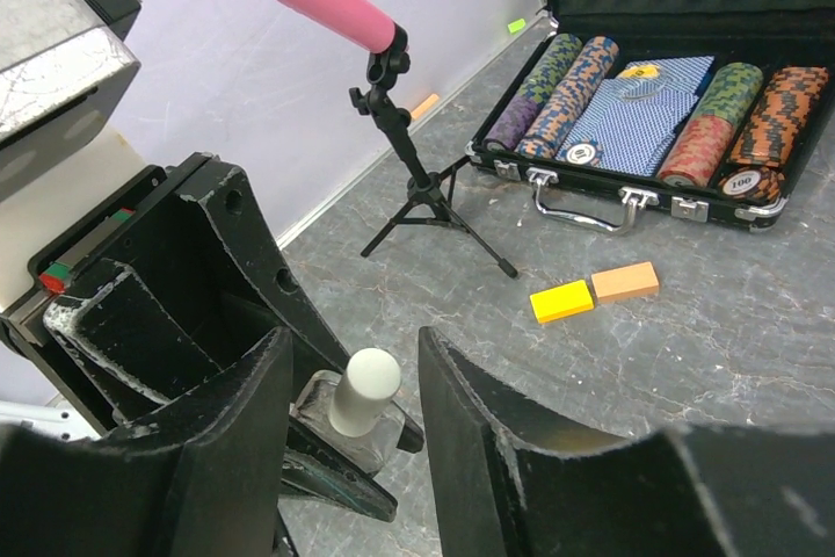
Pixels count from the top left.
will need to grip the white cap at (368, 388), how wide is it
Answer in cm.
approx. 1.4 cm
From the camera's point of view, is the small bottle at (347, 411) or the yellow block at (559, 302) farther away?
the yellow block
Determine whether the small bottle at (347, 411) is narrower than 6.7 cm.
yes
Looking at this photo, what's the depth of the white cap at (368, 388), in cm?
approx. 13.3 cm
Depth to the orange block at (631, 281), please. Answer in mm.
approx. 436 mm
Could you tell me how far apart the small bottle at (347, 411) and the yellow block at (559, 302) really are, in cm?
approx. 36.3 cm
